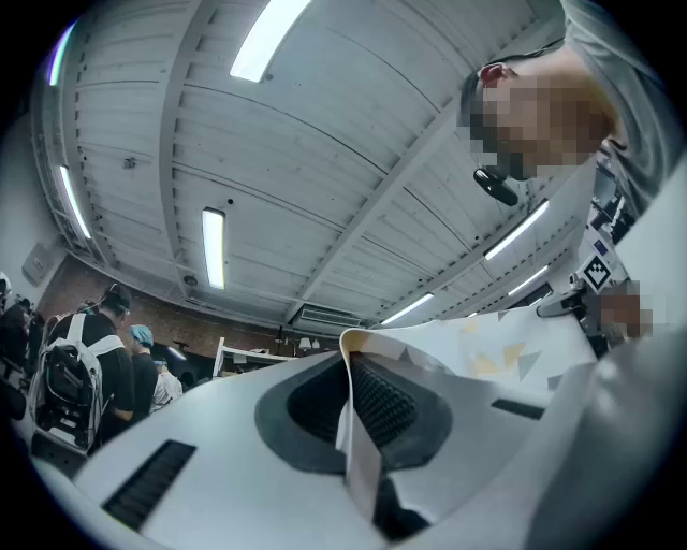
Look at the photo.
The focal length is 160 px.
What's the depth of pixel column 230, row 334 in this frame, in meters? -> The depth is 2.451 meters.
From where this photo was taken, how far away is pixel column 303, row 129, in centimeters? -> Maybe 99.0 centimeters.
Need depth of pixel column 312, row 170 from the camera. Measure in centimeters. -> Looks like 126.2 centimeters.
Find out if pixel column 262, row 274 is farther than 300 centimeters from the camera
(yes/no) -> No
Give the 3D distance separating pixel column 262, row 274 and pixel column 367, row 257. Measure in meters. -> Roughly 1.565 meters.
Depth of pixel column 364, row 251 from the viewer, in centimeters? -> I'd say 213.1 centimeters.
